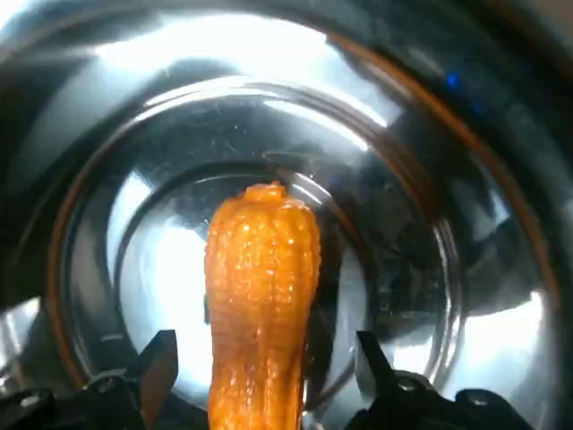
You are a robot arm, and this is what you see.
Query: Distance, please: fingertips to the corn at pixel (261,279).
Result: Roughly 1.9 inches.
